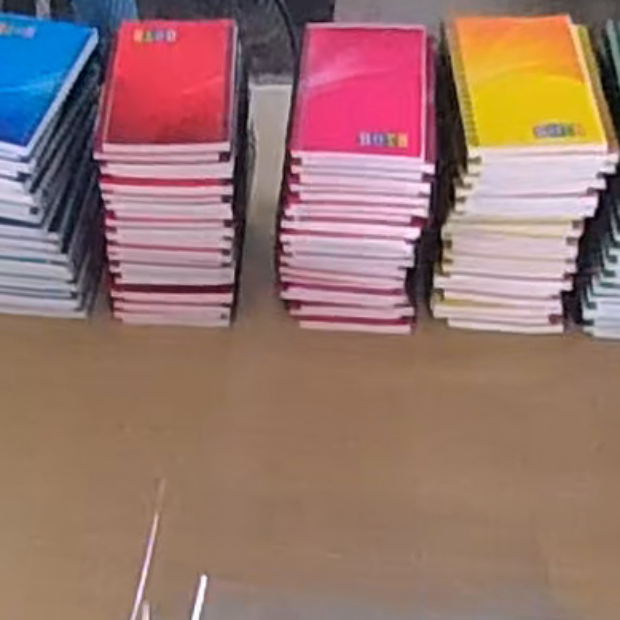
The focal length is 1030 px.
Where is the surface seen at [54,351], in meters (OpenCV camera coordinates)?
(-0.193, 0.031, 0.763)

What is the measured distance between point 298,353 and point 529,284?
0.17 metres

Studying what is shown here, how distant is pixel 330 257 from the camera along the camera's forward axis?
0.75 meters

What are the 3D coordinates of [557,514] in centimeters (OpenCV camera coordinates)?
(15.6, 13.1, 68.2)

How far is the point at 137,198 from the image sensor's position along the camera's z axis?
702 millimetres

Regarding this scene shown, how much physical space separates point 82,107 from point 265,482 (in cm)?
29.7

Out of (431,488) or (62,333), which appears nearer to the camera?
(431,488)

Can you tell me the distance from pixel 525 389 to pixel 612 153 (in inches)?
6.81

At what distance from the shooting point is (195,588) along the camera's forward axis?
634mm

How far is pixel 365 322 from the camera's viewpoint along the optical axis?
2.585ft

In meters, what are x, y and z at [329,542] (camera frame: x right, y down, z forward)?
(0.012, 0.150, 0.665)

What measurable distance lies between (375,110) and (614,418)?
0.26 metres

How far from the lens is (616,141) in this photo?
0.68 m

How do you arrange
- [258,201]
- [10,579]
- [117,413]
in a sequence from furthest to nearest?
[258,201] → [117,413] → [10,579]

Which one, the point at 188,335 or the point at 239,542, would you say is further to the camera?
the point at 188,335

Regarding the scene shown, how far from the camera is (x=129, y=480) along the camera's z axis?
2.246 ft

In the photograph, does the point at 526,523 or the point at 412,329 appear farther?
the point at 412,329

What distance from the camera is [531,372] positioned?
76.2 cm

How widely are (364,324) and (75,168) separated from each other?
244 mm

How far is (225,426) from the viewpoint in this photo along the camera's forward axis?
0.72 metres

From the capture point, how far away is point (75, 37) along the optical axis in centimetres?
73.9

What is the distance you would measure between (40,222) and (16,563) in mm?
235

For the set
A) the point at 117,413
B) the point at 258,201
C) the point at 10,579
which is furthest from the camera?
the point at 258,201
